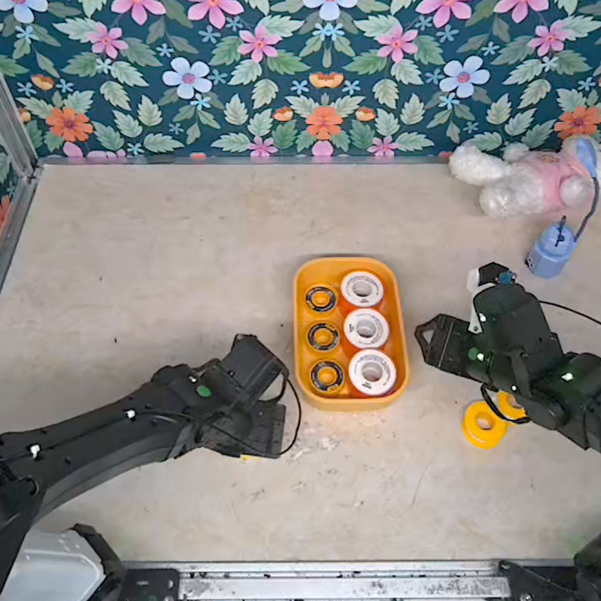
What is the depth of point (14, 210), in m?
1.21
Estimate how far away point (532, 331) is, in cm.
64.2
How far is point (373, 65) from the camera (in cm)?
110.0
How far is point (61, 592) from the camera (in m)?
0.59
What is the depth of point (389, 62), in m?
1.10
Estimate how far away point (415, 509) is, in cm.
82.5
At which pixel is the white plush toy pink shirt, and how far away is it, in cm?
(514, 181), 105.7 cm
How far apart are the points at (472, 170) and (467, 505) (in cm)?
56.1
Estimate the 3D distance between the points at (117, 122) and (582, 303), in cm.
89.6
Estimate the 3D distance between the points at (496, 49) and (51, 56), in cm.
77.3
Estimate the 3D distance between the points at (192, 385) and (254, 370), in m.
0.08
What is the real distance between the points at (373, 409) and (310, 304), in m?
0.19
